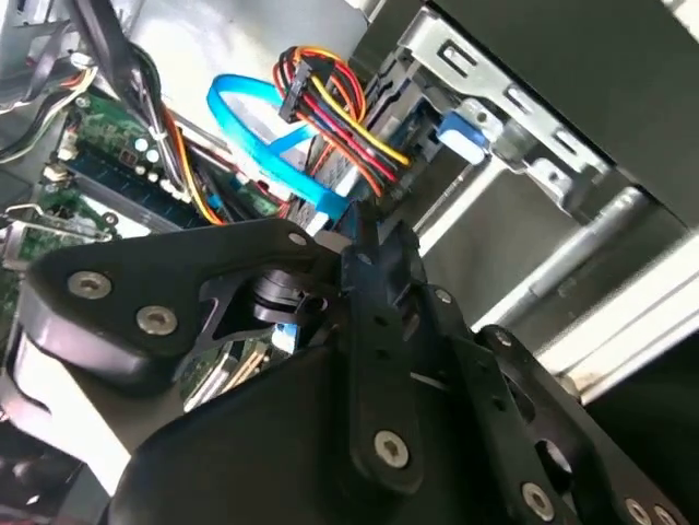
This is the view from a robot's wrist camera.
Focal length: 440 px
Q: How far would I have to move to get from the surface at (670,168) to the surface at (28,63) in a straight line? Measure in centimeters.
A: The distance is about 27.3cm.
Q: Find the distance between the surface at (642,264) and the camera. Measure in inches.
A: The surface at (642,264) sits about 6.1in away.
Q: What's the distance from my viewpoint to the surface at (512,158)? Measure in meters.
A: The surface at (512,158) sits about 0.155m away.
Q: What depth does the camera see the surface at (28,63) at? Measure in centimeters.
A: It's 20.5cm away.
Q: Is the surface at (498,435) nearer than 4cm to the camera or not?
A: nope
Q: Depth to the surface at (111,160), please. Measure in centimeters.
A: About 29.3cm from the camera.
